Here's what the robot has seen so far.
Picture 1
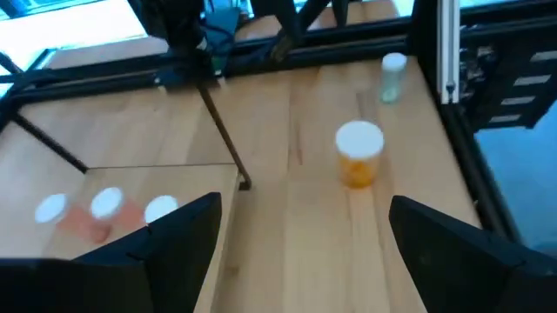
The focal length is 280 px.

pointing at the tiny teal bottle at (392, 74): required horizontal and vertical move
right 4.8 inches and up 1.4 inches
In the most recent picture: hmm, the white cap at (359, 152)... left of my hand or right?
right
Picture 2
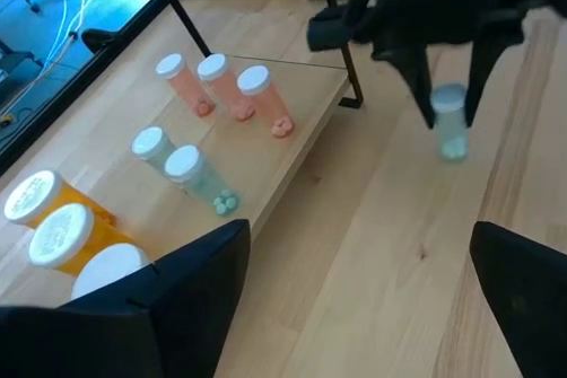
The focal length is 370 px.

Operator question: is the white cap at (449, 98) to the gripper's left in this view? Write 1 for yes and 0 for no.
0
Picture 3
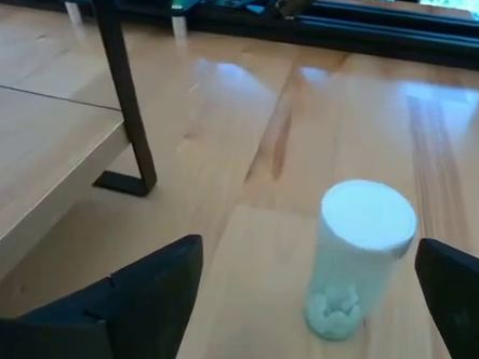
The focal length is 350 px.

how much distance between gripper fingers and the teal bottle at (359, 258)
0.8 inches
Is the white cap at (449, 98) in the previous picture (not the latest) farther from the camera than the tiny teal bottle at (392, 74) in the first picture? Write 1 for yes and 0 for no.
0
